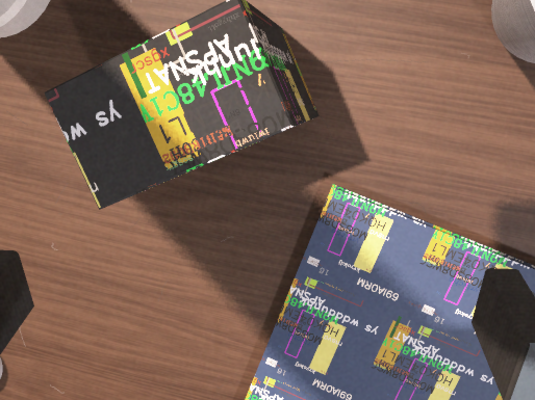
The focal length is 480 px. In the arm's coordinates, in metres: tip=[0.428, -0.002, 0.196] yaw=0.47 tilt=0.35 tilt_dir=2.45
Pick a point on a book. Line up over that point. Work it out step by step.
Book: at (384, 350)
Spot straight below the gripper: (318, 179)
Error right in the image ≈ 0.043 m
Error up in the image ≈ -0.092 m
Image right, in the arm's axes = (cos(yaw), sin(yaw)) = (cos(0.47), sin(0.47)) = (0.892, 0.453)
Image up, in the arm's axes = (-sin(yaw), cos(yaw)) = (-0.453, 0.892)
Move = error right · image right + error up · image up = 0.043 · (0.892, 0.453) + (-0.092) · (-0.453, 0.892) = (0.080, -0.063) m
New position = tip + move = (0.428, -0.002) + (0.080, -0.063) = (0.508, -0.065) m
Distance to move = √(0.080² + (-0.063)²) = 0.102 m
Lined up before moving (within 0.02 m)? 0.102 ≥ 0.02, so no
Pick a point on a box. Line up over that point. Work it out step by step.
Box: at (181, 101)
Spot straight below the gripper: (318, 179)
Error right in the image ≈ -0.044 m
Error up in the image ≈ 0.042 m
Image right, in the arm's axes = (cos(yaw), sin(yaw)) = (cos(0.47), sin(0.47)) = (0.892, 0.453)
Image up, in the arm's axes = (-sin(yaw), cos(yaw)) = (-0.453, 0.892)
Move = error right · image right + error up · image up = -0.044 · (0.892, 0.453) + 0.042 · (-0.453, 0.892) = (-0.058, 0.018) m
New position = tip + move = (0.428, -0.002) + (-0.058, 0.018) = (0.370, 0.016) m
Distance to move = √((-0.058)² + 0.018²) = 0.061 m
Lined up before moving (within 0.02 m)? 0.061 ≥ 0.02, so no
